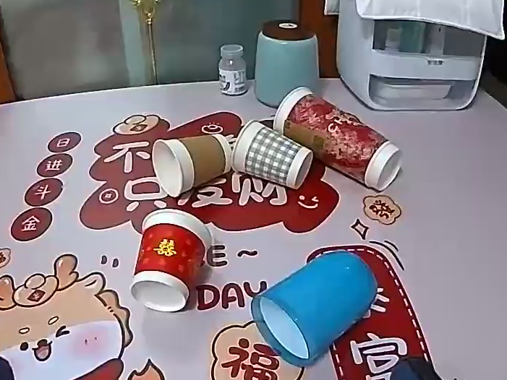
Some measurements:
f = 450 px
If the grey checked cup at <272, 161> should be pushed toward the brown sleeved cup at <192, 165>, do the fingers go on its left or right side in the camera image?
[1] left [2] right
[2] right
Scanning upward from the bottom edge of the image, which of the tall red patterned cup at <341, 138> or the teal canister do you hit last?
[1] the tall red patterned cup [2] the teal canister
[2] the teal canister
Which way must the camera pan, left or right, for the tall red patterned cup at <341, 138> to leave the frame without ever passing the middle?
[1] right [2] left
[2] left
The brown sleeved cup at <192, 165> is not as close as the grey checked cup at <272, 161> to which side edge of the photo, right or left?
[1] right [2] left
[1] right
A curtain is lowered over the photo from its top edge. Which of the blue cup at <313, 309> or the small white bottle at <232, 71> gets covered first?
[1] the small white bottle [2] the blue cup
[1] the small white bottle
